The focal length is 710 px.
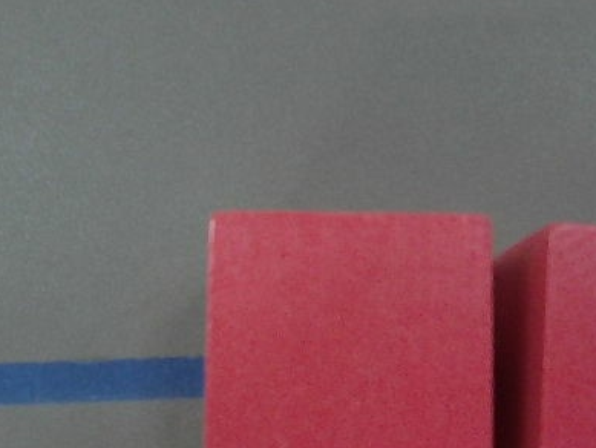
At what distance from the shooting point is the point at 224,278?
122 mm

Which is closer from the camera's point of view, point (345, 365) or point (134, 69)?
point (345, 365)

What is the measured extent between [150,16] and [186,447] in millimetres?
107

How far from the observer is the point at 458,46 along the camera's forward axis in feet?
0.59

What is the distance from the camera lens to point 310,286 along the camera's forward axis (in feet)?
0.40

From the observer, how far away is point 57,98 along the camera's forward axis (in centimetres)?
18.3

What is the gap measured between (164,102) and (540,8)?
0.10m

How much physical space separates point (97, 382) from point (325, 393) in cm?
7.6

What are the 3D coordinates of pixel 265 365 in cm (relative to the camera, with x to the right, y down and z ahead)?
(-0.5, 2.4, 11.9)

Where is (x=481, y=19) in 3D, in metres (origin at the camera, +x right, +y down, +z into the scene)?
(0.046, -0.051, 0.181)

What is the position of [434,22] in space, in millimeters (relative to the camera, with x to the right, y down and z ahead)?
(34, -50, 182)

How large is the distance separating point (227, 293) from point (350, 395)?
0.03 m

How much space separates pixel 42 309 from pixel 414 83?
0.11m

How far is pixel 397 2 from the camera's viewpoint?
0.18 m

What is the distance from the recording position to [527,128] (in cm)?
17.7

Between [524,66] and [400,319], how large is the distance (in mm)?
90

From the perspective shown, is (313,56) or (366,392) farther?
(313,56)

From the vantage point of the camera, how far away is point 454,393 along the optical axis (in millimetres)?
117

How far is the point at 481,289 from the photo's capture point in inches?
4.71

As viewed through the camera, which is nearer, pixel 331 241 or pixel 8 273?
pixel 331 241

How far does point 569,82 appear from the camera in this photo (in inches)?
7.00
